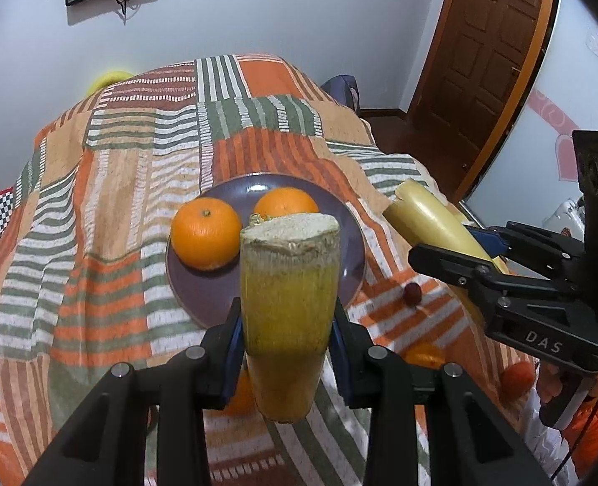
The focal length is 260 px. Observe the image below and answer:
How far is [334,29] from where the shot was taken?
3.613 ft

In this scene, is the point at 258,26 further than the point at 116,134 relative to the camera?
Yes

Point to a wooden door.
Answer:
(492, 61)

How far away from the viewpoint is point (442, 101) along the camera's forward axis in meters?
1.548

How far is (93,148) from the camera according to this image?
0.905 feet

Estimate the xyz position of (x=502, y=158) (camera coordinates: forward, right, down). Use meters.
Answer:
(0.900, 0.985, -0.399)

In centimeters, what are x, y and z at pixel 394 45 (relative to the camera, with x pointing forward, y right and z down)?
(135.0, 71.3, -141.3)

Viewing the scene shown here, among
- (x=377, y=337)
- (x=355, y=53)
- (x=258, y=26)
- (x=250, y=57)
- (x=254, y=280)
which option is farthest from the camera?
(x=355, y=53)

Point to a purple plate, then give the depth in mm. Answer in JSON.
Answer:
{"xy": [204, 290], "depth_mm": 219}

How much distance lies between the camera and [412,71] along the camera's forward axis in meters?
1.622

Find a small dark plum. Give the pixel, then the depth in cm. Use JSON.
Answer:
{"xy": [412, 293], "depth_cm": 23.8}

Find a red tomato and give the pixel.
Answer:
(516, 379)

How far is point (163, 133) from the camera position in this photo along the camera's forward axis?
0.353m

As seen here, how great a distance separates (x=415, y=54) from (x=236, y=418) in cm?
233.6

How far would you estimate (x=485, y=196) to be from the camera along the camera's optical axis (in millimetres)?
1071

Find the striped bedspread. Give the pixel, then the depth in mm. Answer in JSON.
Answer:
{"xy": [111, 203], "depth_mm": 250}

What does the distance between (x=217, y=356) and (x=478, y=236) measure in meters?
0.171

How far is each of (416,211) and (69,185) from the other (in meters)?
0.430

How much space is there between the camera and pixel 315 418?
163mm

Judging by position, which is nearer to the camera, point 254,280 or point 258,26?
point 254,280

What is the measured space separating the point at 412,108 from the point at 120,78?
2.103m

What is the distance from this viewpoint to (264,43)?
3.344 feet
